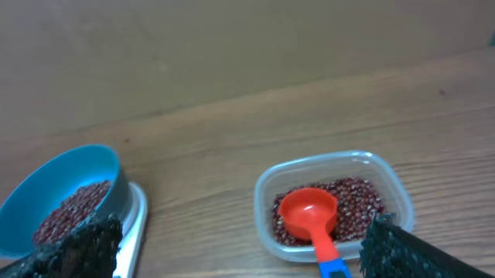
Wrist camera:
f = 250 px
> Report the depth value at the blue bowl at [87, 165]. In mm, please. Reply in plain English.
Roughly 406 mm.
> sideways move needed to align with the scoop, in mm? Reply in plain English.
I'd say 77 mm right.
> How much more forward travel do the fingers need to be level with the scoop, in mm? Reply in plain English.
179 mm.
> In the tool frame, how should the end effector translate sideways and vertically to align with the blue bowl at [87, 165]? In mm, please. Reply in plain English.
Move 260 mm left and 139 mm down.
